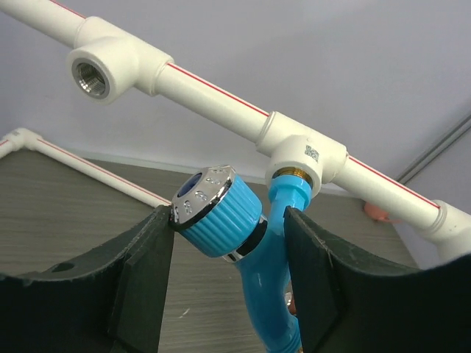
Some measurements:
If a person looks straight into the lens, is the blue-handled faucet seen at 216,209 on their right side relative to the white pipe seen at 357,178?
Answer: Yes.
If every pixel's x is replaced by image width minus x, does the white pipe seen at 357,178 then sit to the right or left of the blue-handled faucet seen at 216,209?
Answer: Left.
